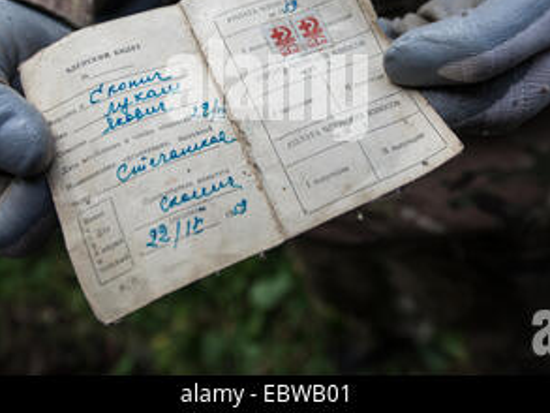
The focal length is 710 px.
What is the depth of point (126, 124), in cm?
28.6
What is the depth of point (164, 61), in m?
0.300
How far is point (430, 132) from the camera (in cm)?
28.1
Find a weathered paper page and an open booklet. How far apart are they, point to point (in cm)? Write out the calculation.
Weathered paper page: at (145, 162), depth ~ 28.2 cm
Open booklet: at (224, 126), depth ~ 28.9 cm
Offset across the image ~ 3.4 cm
Depth offset = 28.9 - 28.2 = 0.7 cm
Total distance = sqrt(offset across the image**2 + depth offset**2) = sqrt(3.4**2 + 0.7**2) = 3.5 cm
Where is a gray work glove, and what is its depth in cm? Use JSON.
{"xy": [515, 29], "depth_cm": 26.9}
